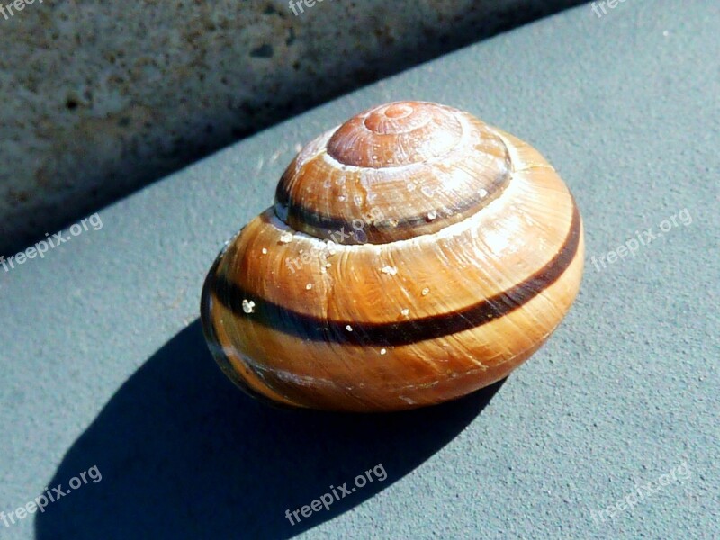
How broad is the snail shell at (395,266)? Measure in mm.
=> 21
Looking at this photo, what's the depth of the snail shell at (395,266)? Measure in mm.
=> 56
